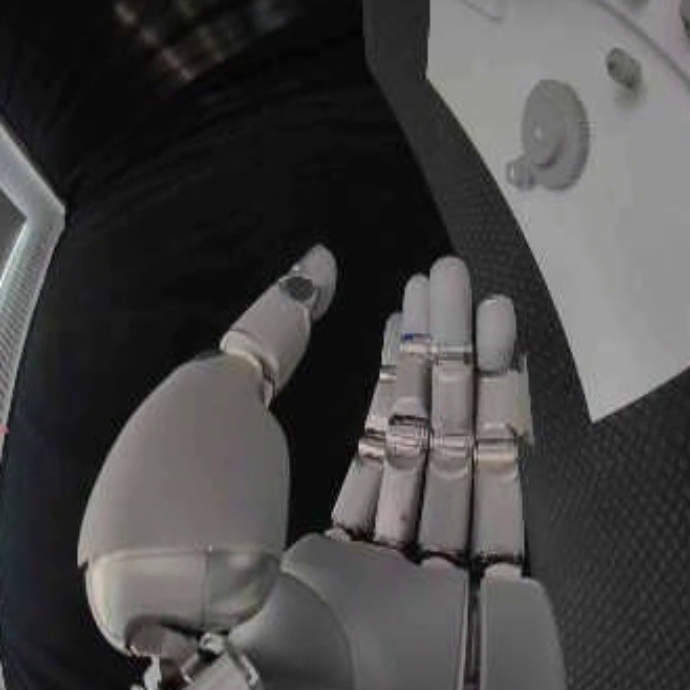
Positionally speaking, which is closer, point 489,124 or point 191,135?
point 489,124

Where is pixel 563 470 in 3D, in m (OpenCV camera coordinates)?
(0.197, 0.084, 0.207)

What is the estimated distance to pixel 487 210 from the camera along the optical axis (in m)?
0.288

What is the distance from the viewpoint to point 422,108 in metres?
0.390

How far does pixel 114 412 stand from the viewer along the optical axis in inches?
31.48

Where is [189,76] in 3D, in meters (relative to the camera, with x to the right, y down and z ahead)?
(-0.782, -1.169, 1.152)

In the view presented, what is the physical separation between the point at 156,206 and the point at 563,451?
1587 millimetres

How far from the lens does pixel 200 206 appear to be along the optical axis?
3.610ft

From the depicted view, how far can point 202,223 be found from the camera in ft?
3.482

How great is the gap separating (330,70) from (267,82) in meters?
0.352

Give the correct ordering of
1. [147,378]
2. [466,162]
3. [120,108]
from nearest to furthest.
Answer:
[466,162] → [147,378] → [120,108]

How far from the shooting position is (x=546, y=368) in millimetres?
227

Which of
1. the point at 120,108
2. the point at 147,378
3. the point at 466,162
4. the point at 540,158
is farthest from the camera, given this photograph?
the point at 120,108

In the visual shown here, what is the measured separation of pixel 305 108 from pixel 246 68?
1.449ft

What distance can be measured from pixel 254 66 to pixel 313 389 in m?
1.504

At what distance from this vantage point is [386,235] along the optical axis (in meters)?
0.897

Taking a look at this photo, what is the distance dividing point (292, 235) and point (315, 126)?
53.3 centimetres

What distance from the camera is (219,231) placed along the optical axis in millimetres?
1029

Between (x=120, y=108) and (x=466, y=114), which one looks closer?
(x=466, y=114)

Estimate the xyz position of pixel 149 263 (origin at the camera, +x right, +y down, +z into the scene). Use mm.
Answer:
(-821, -297, 1037)

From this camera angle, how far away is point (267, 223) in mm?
1008

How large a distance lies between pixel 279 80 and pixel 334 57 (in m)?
0.324

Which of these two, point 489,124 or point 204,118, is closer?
point 489,124
